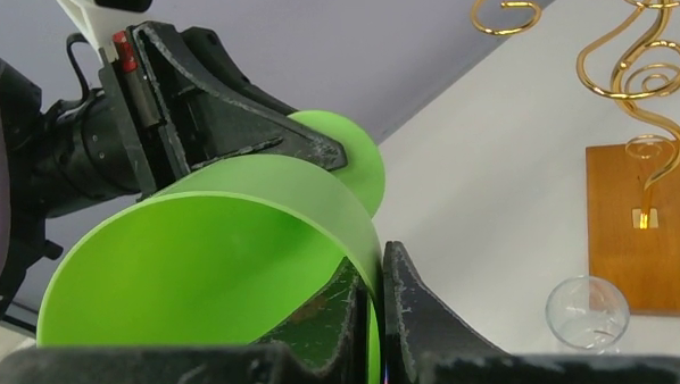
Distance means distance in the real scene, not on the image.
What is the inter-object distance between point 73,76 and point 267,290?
0.53 m

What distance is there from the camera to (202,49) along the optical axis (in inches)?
11.23

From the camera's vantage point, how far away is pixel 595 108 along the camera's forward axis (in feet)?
2.08

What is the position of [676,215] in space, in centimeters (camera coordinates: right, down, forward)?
(36.2, 2.6, 49.2)

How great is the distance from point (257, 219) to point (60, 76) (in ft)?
1.71

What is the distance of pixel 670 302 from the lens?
450 mm

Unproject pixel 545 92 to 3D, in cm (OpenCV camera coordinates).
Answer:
(30.1, -14.6, 69.0)

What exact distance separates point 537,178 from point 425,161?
0.17m

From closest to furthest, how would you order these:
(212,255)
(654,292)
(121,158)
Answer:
1. (212,255)
2. (121,158)
3. (654,292)

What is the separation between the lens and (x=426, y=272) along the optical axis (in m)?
0.62

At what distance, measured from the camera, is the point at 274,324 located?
17.6 cm

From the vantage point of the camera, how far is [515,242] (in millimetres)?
582

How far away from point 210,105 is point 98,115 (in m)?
0.07

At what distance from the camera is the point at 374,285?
0.358 ft

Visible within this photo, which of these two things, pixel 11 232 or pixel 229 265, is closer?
pixel 229 265

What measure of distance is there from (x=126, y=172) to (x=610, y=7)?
2.478ft

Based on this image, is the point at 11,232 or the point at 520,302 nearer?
the point at 11,232

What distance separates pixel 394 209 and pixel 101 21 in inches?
19.34

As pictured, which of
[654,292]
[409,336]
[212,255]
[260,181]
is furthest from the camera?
[654,292]

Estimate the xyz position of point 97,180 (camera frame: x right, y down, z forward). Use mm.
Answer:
(-134, -7, 289)

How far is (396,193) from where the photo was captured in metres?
0.71

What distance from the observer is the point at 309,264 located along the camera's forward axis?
17.7 centimetres

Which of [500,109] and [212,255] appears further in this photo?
[500,109]
